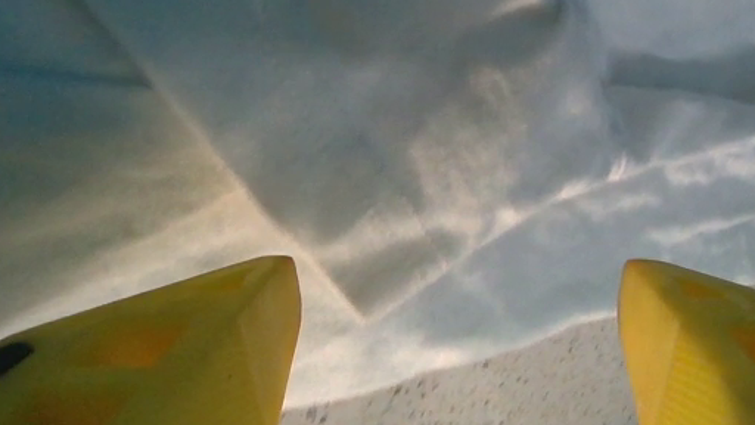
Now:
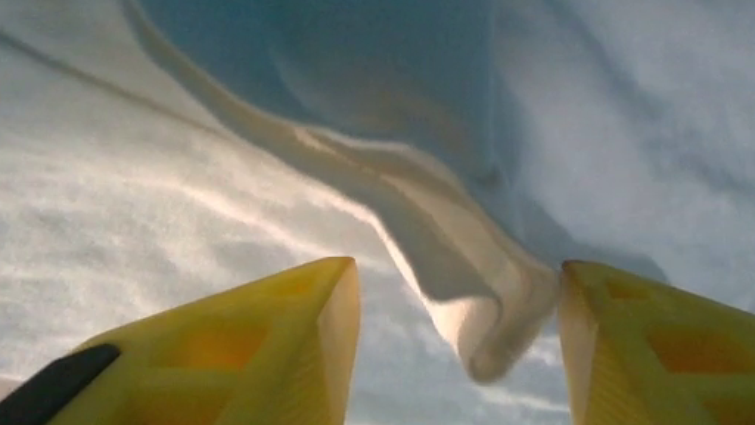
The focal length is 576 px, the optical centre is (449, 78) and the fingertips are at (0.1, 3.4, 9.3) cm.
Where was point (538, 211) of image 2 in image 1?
[619, 36]
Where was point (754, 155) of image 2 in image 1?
out of view
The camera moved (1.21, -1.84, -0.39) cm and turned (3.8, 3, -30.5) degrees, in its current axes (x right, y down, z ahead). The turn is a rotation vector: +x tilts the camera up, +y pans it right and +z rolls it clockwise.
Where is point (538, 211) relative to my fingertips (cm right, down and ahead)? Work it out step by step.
Match in image 1: (619, 36)
Lens distortion: small
Without the rotation = (619, 36) rotated by (-3.8, -3, 30.5) degrees = (576, 156)
Parallax in y = 156 - 211 = -55 px
Pixels from centre = 156 - 78 = 78 px
Depth = (focal length * move down - pixels from centre * move ahead) / parallax = (576 * (-1.84) - 78 * (-0.39)) / (-55) = (-1059.84 - (-30.42)) / (-55) = -1029.42 / (-55) = 18.7 cm
Right of the camera = (x - centre x) * depth / focal length = (538 - 449) * 18.7 / 576 = 2.9 cm
Down from the camera = (y - centre y) * depth / focal length = (211 - 78) * 18.7 / 576 = 4.3 cm
Offset = (right, down, depth) - fingertips = (2.9, 4.3, 18.7) - (0.1, 3.4, 9.3) = (2.8, 0.9, 9.4) cm
Is that point where the fingertips would close? no
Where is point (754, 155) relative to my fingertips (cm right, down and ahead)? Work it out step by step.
Match in image 1: out of view, so can't triangulate
Depth ≈ 21.7 cm
Right of the camera = (x - centre x) * depth / focal length = (754 - 449) * 21.7 / 576 = 11.5 cm
Down from the camera = (y - centre y) * depth / focal length = (155 - 78) * 21.7 / 576 = 2.9 cm
Offset = (right, down, depth) - fingertips = (11.5, 2.9, 21.7) - (0.1, 3.4, 9.3) = (11.4, -0.5, 12.4) cm
Is that point where the fingertips would close? no
